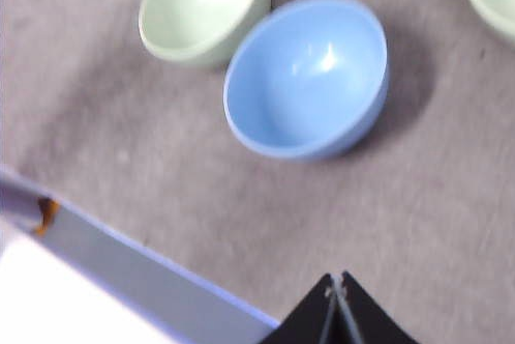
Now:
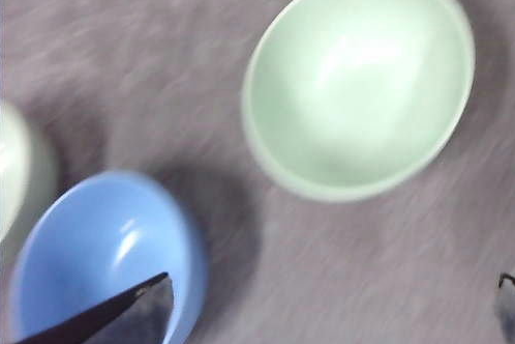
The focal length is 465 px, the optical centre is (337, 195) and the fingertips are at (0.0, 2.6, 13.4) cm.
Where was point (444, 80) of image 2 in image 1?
out of view
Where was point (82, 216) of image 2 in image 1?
[295, 32]
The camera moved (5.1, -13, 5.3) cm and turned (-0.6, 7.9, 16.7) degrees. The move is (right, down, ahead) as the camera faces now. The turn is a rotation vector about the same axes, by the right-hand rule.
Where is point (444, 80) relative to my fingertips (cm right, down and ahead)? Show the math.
In image 1: out of view, so can't triangulate
Depth: about 27.9 cm
Right of the camera = (x - centre x) * depth / focal length = (444 - 337) * 27.9 / 465 = 6.4 cm
Down from the camera = (y - centre y) * depth / focal length = (80 - 195) * 27.9 / 465 = -6.9 cm
Offset = (right, down, depth) - fingertips = (6.4, -6.9, 27.9) - (0.0, 2.6, 13.4) = (6.4, -9.5, 14.5) cm
Would the fingertips close on that exact spot? no
